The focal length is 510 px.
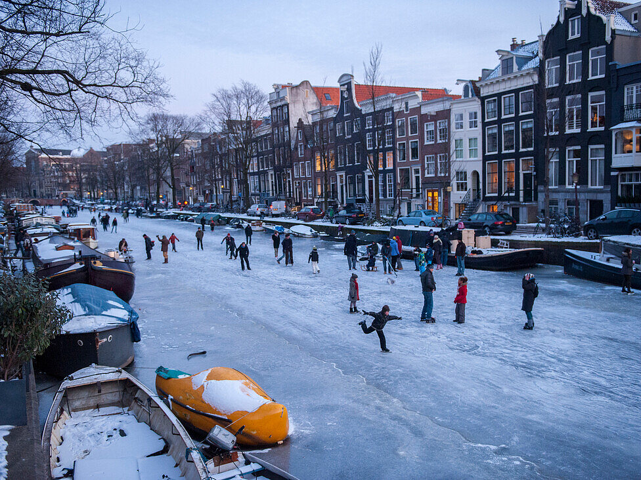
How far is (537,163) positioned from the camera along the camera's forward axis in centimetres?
3725

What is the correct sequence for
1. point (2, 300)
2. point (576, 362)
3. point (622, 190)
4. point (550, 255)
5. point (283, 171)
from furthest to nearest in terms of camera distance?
1. point (283, 171)
2. point (622, 190)
3. point (550, 255)
4. point (576, 362)
5. point (2, 300)

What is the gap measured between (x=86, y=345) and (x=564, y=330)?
39.3 feet

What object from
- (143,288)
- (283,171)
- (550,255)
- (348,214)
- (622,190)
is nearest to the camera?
(143,288)

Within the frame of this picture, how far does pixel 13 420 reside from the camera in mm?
7222

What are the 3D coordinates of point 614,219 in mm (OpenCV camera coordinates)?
(14679, -1036, 25355)

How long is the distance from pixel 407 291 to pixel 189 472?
45.0 ft

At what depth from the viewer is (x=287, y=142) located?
233 feet

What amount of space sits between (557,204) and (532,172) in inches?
138

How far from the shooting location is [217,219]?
2251 inches

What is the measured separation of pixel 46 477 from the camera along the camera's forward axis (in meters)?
6.25

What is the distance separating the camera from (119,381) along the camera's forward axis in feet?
29.8

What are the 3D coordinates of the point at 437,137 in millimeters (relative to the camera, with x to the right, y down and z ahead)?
(10511, -9271, 45887)

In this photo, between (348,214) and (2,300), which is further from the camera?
(348,214)

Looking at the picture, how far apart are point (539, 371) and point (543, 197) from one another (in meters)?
29.0

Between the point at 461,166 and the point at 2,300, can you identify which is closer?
the point at 2,300

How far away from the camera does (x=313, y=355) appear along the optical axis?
12.4 meters

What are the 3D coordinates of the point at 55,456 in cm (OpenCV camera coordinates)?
(-374, 305, 723)

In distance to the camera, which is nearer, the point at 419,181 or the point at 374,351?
the point at 374,351

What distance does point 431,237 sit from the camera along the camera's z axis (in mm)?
25223

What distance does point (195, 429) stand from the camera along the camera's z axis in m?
8.61

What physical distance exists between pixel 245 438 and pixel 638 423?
6.48 metres

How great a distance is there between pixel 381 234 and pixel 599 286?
15619 mm
